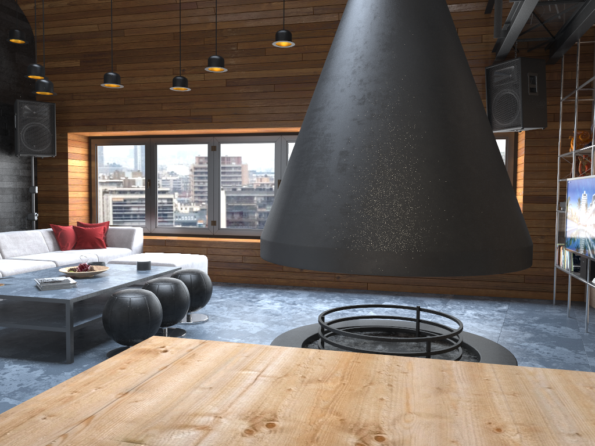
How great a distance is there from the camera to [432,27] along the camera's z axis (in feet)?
6.77

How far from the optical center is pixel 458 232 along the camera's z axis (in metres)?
1.82

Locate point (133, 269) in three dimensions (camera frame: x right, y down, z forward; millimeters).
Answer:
(-1514, 437, 4769)

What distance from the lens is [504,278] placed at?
5.80 metres

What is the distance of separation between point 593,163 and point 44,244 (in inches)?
226

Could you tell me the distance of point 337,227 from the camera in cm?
188

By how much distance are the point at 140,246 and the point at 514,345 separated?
4.72 metres

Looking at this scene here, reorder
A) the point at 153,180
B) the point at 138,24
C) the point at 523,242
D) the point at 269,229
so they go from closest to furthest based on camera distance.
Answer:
the point at 523,242
the point at 269,229
the point at 138,24
the point at 153,180

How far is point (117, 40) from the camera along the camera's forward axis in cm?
682

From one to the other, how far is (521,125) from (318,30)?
2.61 meters

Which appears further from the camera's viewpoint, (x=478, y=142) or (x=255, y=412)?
(x=478, y=142)

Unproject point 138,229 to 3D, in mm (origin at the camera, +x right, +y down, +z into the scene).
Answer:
(-2076, 101, 6705)

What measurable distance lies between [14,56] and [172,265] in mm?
3952

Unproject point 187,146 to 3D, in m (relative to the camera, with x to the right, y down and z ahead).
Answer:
(-1.53, -1.06, 7.16)

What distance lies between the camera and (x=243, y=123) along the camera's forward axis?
21.2ft

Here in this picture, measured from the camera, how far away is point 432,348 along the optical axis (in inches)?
98.7

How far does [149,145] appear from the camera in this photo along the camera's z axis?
728cm

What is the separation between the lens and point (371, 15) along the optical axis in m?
2.10

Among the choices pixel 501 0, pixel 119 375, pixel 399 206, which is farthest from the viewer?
pixel 501 0

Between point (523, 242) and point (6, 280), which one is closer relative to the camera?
point (523, 242)

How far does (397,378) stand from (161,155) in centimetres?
661

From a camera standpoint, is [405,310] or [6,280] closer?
[6,280]

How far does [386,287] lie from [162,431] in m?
5.42
